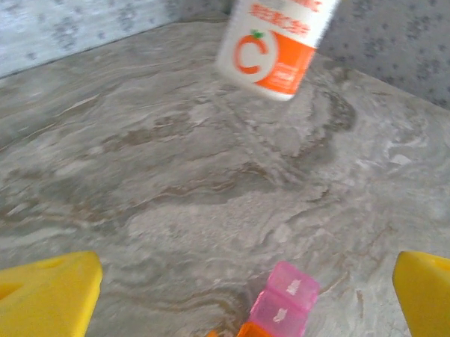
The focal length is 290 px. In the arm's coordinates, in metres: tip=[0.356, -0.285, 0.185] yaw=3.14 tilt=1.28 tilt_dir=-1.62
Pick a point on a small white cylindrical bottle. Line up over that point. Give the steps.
Small white cylindrical bottle: pixel (273, 42)
Spot straight below the gripper: below the image
Error right in the image ≈ 0.005 m
Error up in the image ≈ 0.083 m
Image right, in the arm's axes = (cos(yaw), sin(yaw)) = (cos(3.14), sin(3.14)) = (-1.000, 0.002)
Image up, in the arm's axes = (-sin(yaw), cos(yaw)) = (-0.002, -1.000)
Move = error right × image right + error up × image up = 0.005 × (-1.000, 0.002) + 0.083 × (-0.002, -1.000) = (-0.005, -0.083) m
Target = tip + move = (0.356, -0.285) + (-0.005, -0.083) = (0.351, -0.368) m
Distance to move = √((-0.005)² + (-0.083)²) = 0.083 m
Lined up already (within 0.02 m)? 0.083 ≥ 0.02, so no
